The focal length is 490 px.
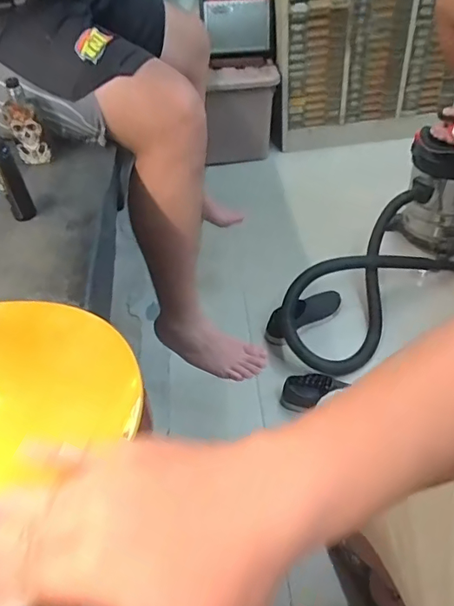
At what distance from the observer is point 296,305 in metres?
1.387

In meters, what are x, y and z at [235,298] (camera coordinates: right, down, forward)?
(0.028, -0.015, 1.558)

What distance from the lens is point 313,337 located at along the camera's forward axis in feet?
5.128

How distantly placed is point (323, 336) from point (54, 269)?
1.138 metres

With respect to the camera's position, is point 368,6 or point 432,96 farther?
point 432,96

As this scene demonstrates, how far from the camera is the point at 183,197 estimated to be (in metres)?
0.849

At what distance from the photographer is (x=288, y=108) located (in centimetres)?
214.1

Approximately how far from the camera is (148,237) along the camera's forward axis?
35.49 inches

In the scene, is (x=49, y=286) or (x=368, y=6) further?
(x=368, y=6)

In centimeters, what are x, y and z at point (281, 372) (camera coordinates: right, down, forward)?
(15.1, 19.3, 135.3)

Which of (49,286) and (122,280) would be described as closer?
(49,286)

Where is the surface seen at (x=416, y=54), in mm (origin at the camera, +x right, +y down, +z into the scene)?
(780, -1024, 2038)

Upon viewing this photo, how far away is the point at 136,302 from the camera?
1.544m

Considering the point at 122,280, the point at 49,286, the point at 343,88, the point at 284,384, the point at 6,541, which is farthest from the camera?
the point at 343,88

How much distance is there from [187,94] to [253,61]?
4.917 feet

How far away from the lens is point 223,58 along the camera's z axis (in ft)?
6.654

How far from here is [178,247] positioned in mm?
910

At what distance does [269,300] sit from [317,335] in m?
0.188

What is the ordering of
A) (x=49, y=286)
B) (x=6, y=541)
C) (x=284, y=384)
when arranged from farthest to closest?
(x=284, y=384) → (x=49, y=286) → (x=6, y=541)

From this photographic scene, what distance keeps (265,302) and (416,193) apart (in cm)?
59.4

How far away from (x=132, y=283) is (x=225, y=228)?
1.098 feet

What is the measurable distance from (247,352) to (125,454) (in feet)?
2.642

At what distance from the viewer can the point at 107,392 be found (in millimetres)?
356
